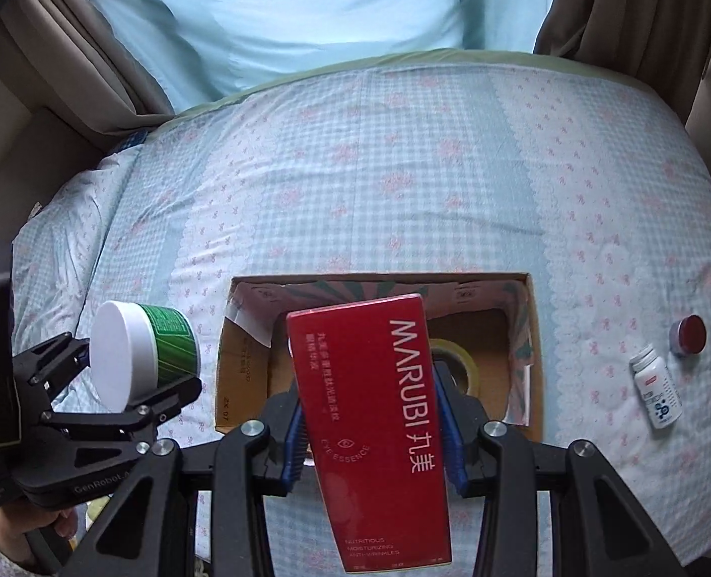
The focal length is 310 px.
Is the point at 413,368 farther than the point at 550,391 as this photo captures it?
No

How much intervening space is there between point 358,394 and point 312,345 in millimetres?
19

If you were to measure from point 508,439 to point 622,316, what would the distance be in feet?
1.223

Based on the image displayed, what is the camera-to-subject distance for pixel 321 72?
602mm

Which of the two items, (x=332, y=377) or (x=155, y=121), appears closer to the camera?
(x=332, y=377)

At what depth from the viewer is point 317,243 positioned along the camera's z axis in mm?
432

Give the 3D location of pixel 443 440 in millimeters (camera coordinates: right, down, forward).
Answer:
(26, 46, 82)

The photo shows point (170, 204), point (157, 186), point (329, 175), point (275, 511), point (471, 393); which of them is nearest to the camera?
point (471, 393)

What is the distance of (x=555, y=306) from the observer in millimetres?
321

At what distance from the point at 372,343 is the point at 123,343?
0.141 meters

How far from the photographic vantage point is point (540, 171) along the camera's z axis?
37.5 centimetres

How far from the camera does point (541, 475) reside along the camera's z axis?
2.34 inches

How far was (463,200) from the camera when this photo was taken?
0.391 meters

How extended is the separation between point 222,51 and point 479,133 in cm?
90.2

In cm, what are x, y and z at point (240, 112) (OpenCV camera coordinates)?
(-27.5, -41.4, 60.7)

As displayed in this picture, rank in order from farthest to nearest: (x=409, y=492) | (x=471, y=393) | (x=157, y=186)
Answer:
1. (x=157, y=186)
2. (x=471, y=393)
3. (x=409, y=492)

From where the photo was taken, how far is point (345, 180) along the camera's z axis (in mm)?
456

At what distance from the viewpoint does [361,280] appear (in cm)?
29.7

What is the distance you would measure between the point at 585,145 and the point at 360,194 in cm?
39.2

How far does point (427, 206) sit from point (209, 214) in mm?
391

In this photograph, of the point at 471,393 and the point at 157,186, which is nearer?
the point at 471,393

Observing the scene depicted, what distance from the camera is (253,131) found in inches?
22.54

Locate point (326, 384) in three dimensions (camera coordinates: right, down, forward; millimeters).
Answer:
(-9, 28, 87)
